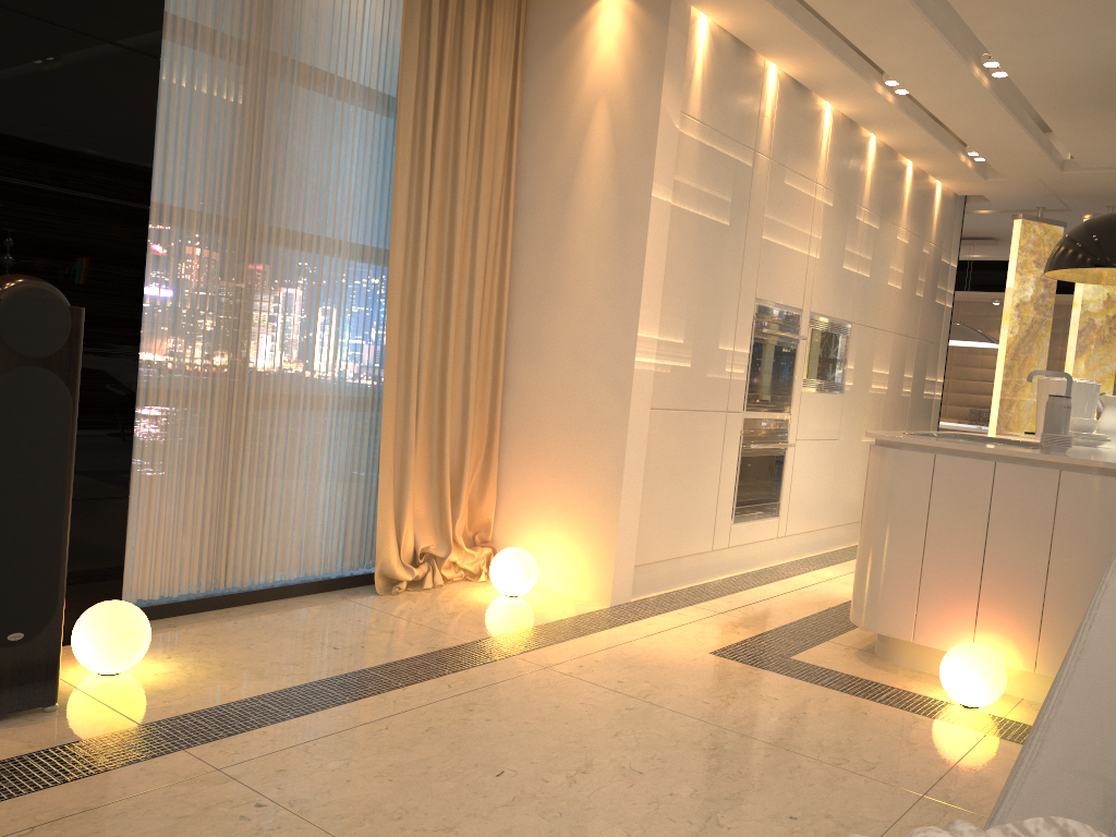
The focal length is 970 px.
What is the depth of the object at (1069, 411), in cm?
378.5
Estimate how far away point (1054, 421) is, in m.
3.67
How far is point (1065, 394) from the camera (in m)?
3.88
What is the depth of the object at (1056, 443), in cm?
361.9
